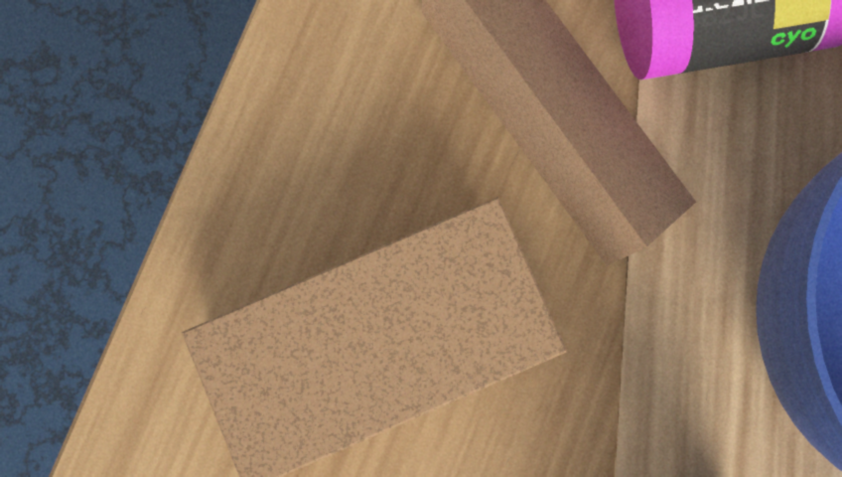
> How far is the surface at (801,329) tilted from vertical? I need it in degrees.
0°
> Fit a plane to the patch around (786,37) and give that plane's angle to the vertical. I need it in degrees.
27°
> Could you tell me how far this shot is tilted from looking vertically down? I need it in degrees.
7°
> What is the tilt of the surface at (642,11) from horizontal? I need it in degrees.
90°
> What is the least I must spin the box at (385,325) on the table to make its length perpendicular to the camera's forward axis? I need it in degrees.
23°
